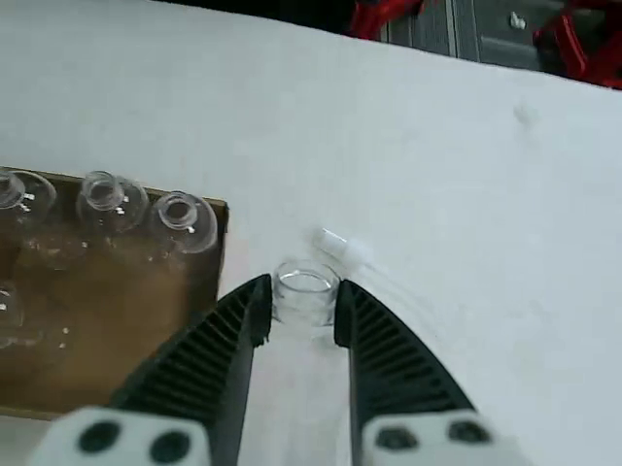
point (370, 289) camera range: 37.2 cm
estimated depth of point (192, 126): 40.9 cm
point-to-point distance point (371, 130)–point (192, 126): 17.3 cm
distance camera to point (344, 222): 39.7 cm
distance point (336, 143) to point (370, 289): 14.9 cm
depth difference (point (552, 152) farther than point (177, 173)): 7.6 cm
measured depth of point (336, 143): 42.7 cm
